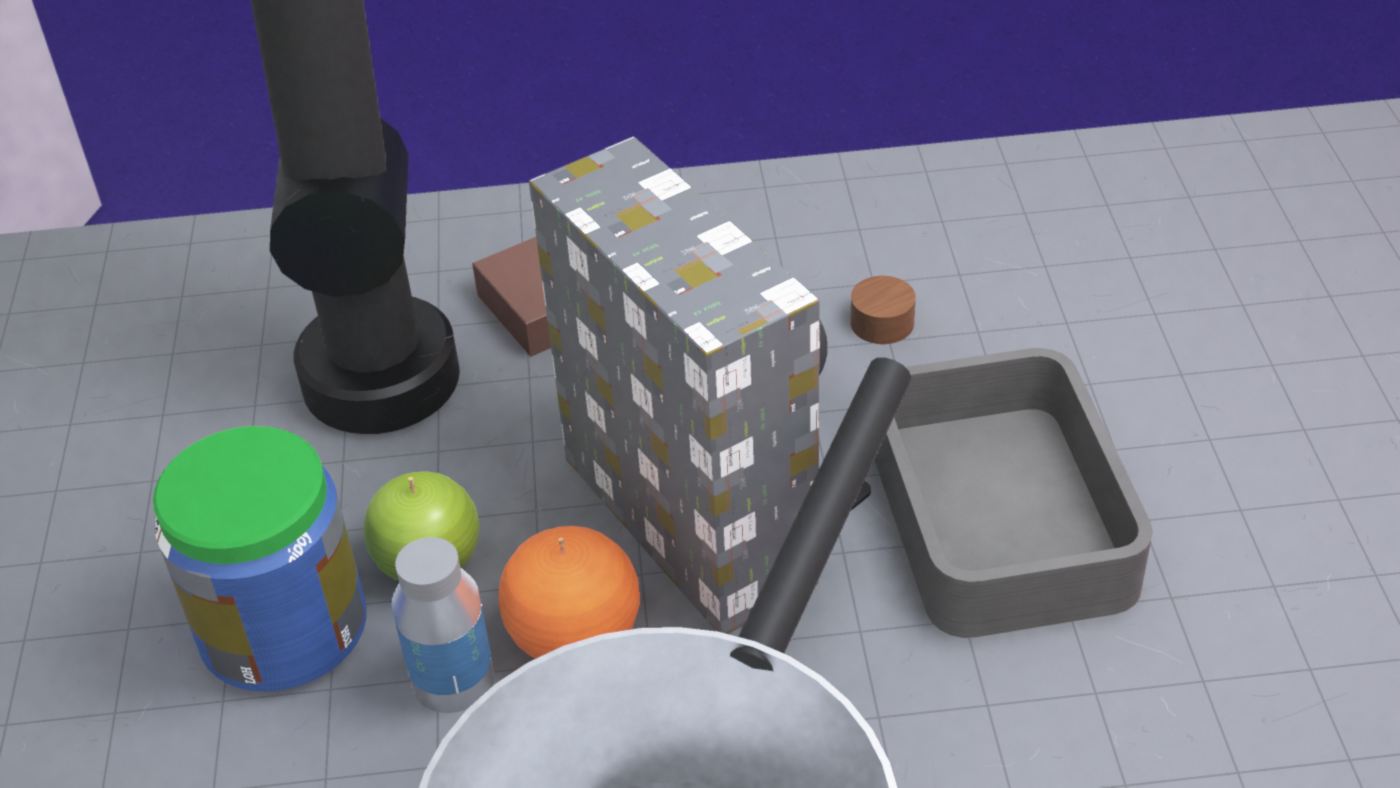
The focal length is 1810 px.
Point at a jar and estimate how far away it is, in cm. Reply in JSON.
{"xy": [260, 557], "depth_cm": 86.2}
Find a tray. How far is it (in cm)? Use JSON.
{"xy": [1011, 496], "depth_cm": 100.3}
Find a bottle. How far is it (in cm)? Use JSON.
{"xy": [441, 627], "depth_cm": 87.2}
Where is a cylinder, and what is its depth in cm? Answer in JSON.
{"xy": [882, 309], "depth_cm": 109.3}
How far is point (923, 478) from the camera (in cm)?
101.6
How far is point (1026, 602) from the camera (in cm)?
92.4
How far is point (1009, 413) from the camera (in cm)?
105.0
